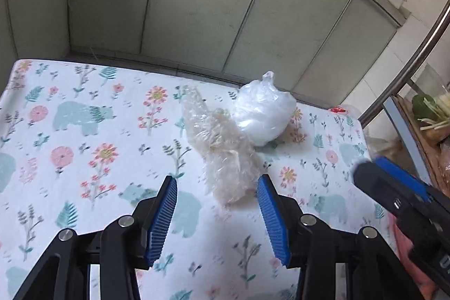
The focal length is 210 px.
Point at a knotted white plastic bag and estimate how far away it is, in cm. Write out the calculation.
Pixel: (264, 113)
Edges: (243, 86), (282, 132)
Size in the image = √((282 - 243)² + (132 - 86)²) = 60 px
Actual size ≈ 6.1 cm
Depth = focal length × actual size / size in the image = 210 × 6.1 / 60 = 21.4 cm
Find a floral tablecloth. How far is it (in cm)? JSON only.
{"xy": [81, 155], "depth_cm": 15.6}
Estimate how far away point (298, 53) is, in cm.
92.3
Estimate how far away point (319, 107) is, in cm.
121.2
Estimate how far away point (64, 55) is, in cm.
78.2
